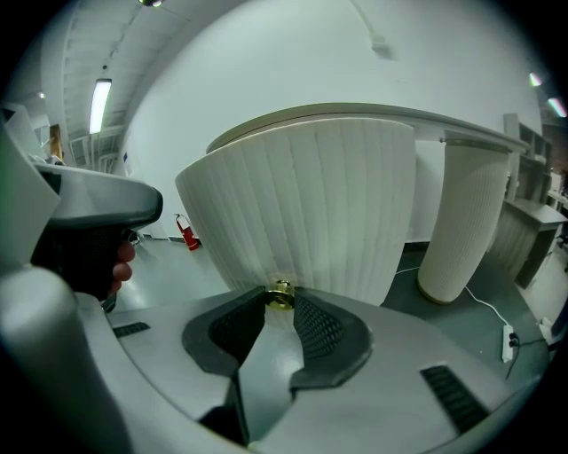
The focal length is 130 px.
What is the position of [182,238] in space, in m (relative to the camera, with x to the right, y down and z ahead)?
(-1.443, 0.203, 1.627)

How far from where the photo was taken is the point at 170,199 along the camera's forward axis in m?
1.33

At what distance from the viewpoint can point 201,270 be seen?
1098 millimetres

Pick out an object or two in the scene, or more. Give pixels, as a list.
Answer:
- small brass knob (280, 294)
- white fluted desk leg (466, 221)

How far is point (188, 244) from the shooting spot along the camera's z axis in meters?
1.40

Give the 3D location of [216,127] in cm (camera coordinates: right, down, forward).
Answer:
(-49.1, -70.9, 79.0)

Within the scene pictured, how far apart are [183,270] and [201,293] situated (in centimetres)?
47.3

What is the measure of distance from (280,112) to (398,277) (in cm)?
96.6

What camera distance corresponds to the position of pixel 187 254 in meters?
1.37

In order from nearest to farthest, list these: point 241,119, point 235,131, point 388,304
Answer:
point 235,131 < point 388,304 < point 241,119

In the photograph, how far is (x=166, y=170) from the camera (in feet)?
3.76

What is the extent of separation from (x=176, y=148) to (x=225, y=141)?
1.33 metres

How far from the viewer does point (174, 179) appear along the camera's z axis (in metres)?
1.16

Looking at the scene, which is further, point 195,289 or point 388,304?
point 195,289

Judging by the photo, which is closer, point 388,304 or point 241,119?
point 388,304

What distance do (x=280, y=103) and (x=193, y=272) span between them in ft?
4.88

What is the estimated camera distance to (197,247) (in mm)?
1468

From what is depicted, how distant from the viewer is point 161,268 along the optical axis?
47.35 inches
